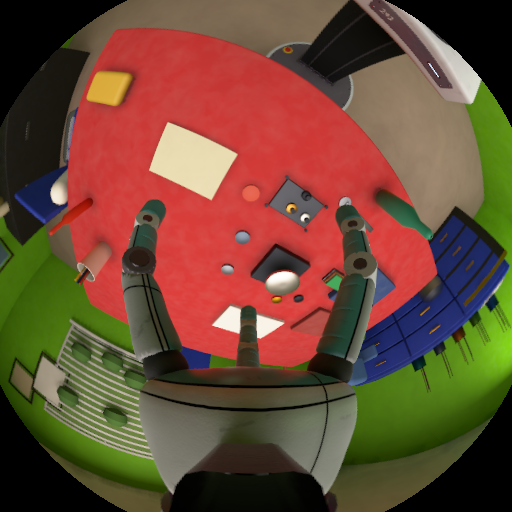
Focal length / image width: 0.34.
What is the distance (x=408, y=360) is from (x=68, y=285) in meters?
4.583

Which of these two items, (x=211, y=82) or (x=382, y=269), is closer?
(x=211, y=82)

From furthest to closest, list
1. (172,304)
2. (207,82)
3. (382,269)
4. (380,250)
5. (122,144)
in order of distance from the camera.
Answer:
(172,304) → (382,269) → (380,250) → (122,144) → (207,82)

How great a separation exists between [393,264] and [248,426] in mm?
848

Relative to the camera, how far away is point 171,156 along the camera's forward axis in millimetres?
345

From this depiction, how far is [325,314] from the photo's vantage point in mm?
760

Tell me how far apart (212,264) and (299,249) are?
11.67 inches

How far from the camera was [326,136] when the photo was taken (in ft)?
1.073

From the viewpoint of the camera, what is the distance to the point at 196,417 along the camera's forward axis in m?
0.021

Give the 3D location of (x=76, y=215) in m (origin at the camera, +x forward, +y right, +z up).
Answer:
(0.324, -0.571, 0.129)

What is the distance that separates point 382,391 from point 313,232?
3.093 meters

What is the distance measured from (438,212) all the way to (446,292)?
3.030 ft

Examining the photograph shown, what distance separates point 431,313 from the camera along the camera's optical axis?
1.107 meters

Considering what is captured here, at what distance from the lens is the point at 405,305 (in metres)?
1.461

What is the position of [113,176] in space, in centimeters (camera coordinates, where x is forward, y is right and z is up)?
(35.8, -43.2, 24.1)

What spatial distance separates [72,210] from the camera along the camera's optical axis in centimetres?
30.6

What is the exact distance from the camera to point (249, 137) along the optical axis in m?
0.337

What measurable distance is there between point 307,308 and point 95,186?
997 mm

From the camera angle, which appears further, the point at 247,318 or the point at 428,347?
the point at 428,347

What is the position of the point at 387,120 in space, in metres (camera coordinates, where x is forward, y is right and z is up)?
(0.733, 0.986, 1.016)

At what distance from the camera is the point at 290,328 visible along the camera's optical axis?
2.916ft

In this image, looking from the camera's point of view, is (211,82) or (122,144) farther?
(122,144)

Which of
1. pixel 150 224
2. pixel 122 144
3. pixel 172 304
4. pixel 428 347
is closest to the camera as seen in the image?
pixel 150 224
